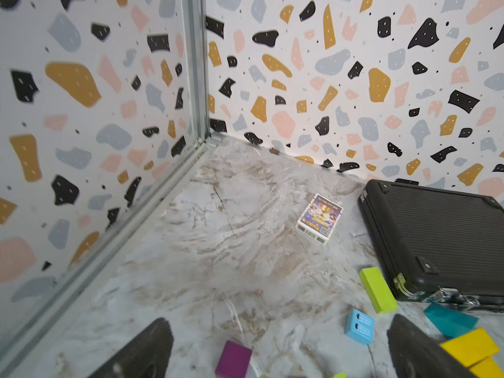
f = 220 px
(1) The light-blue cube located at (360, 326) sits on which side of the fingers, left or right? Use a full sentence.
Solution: To line up with the light-blue cube located at (360, 326), the gripper must shift right.
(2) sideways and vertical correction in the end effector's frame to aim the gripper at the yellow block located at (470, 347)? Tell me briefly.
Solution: Move 256 millimetres right and 205 millimetres down.
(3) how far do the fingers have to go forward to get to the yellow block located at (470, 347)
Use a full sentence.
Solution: Along the gripper's pointing direction, the yellow block located at (470, 347) lies ahead of the fingertips by 116 millimetres.
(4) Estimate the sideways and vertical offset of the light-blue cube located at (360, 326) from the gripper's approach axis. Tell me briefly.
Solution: It's 103 millimetres right and 168 millimetres down.
